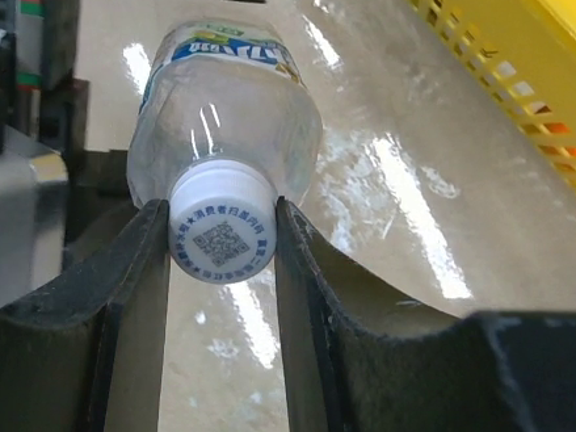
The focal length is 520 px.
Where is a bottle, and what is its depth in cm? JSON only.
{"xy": [225, 143], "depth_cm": 16.6}
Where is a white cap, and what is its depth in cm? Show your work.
Location: (222, 223)
Edges: (223, 159), (223, 282)
Apparent size = 282 - 159 = 123 px
True size: about 3.4 cm
Depth = focal length * true size / apparent size = 520 * 3.4 / 123 = 14.4 cm
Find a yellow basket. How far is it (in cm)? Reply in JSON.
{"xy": [554, 58], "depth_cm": 22.7}
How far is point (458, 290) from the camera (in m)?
0.389
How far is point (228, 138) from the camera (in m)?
0.167
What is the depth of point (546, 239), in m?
0.378
